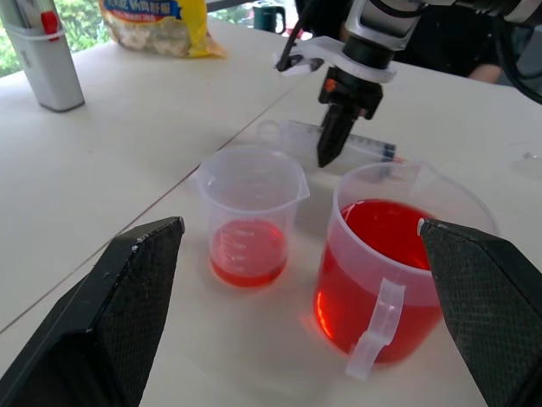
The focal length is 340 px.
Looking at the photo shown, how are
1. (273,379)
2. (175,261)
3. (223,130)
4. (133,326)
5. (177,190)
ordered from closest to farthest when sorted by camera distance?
(133,326) < (175,261) < (273,379) < (177,190) < (223,130)

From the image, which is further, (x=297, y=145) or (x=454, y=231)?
(x=297, y=145)

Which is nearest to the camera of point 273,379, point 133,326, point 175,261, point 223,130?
point 133,326

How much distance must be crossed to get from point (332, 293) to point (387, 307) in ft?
0.162

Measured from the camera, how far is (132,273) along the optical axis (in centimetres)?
6.7

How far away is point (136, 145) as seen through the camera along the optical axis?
39.5 cm

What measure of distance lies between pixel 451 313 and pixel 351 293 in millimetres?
109

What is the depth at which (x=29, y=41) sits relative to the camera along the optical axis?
15.04 inches

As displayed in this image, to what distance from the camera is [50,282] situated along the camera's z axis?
0.256 m

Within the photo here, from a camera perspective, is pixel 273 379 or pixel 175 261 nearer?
pixel 175 261

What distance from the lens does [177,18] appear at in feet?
1.797

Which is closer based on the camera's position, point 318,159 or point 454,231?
point 454,231

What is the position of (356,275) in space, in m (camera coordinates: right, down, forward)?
(0.045, 0.038, 0.179)

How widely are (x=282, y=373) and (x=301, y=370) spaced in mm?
13

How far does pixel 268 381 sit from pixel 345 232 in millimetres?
115

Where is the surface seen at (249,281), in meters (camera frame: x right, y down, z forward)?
(-0.016, 0.059, 0.259)

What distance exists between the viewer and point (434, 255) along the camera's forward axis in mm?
92

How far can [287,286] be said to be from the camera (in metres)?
0.270

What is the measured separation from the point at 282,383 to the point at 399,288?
107mm

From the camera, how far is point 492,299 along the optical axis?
0.224ft

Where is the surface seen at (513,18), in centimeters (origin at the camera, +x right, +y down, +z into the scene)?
(17.4, -13.3, 24.4)

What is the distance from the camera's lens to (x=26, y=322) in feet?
0.763

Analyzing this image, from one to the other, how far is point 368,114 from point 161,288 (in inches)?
11.70
